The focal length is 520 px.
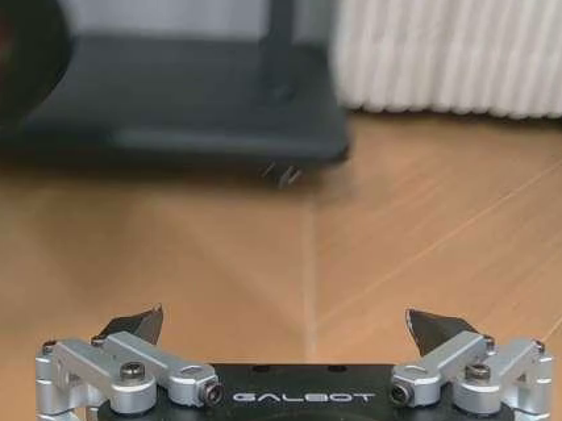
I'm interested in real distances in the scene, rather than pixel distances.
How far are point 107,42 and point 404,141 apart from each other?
514mm

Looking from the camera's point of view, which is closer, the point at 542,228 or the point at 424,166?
the point at 542,228

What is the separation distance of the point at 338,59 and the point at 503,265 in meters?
0.408

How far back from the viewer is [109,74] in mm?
718

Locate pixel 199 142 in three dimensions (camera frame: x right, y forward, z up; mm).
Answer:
(-90, 563, 75)

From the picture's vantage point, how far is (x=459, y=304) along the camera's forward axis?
0.492m

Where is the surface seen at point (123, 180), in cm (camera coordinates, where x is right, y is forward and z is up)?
(-19.9, 64.1, 3.8)

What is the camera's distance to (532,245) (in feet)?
1.904

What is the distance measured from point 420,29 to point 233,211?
41.1 centimetres

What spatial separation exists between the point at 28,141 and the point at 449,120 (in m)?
0.641

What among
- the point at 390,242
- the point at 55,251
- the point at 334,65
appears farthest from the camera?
the point at 334,65

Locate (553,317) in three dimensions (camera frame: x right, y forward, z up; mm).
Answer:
(252, 485, -99)

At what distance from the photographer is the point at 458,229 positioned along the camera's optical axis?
598mm

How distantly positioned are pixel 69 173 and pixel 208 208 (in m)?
0.198

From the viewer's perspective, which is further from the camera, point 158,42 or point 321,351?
point 158,42

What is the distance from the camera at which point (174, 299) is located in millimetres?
472

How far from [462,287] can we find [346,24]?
0.445 metres

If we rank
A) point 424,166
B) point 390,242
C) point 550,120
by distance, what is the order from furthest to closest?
point 550,120
point 424,166
point 390,242

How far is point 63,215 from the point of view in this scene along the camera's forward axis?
22.42 inches

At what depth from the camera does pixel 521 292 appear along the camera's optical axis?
51.1cm

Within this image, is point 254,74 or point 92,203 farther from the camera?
point 254,74

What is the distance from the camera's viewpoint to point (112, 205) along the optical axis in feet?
1.940

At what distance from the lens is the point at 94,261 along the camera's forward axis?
508 millimetres
